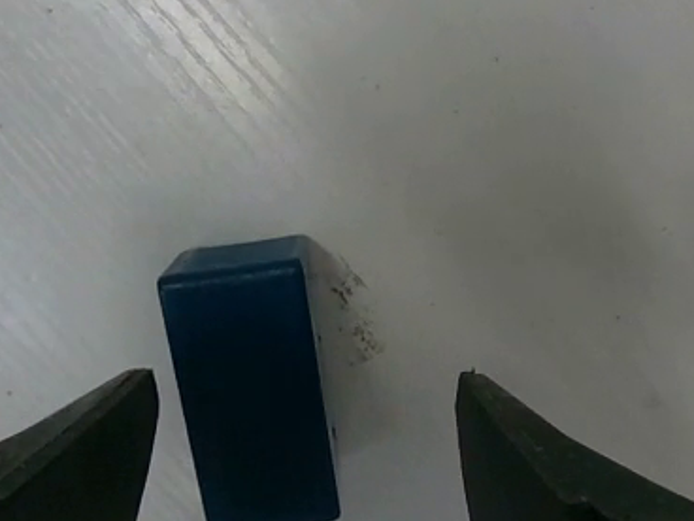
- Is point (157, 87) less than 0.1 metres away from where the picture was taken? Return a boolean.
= False
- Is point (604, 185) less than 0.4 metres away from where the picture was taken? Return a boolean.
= True
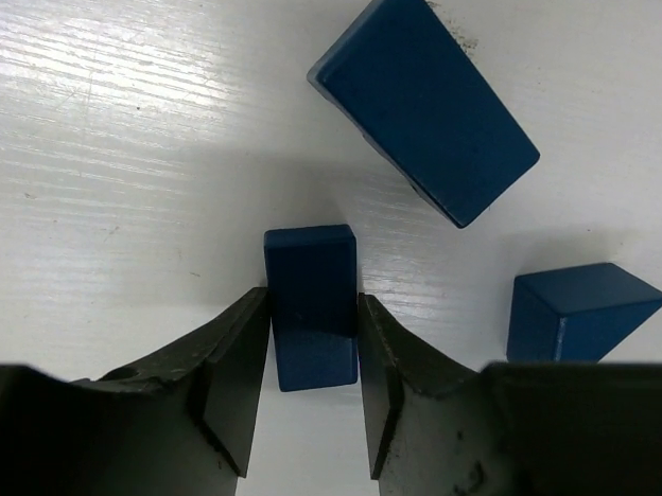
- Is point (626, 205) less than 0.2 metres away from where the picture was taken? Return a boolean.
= True
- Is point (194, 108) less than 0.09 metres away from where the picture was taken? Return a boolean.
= False
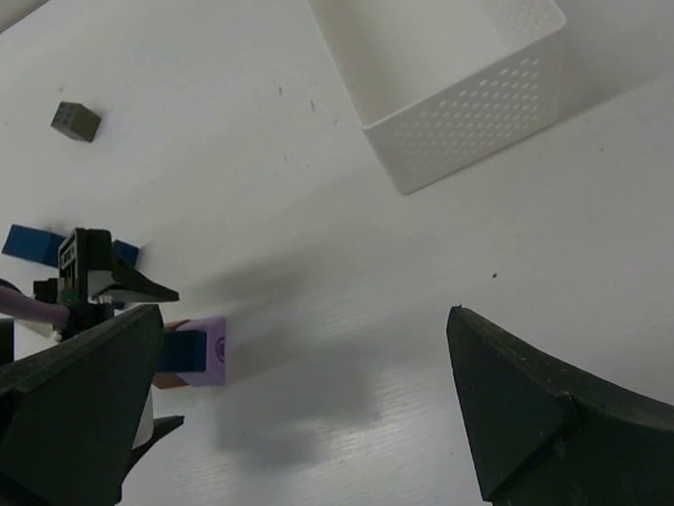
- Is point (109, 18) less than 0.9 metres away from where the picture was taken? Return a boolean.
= True
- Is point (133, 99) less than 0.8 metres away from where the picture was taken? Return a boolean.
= True
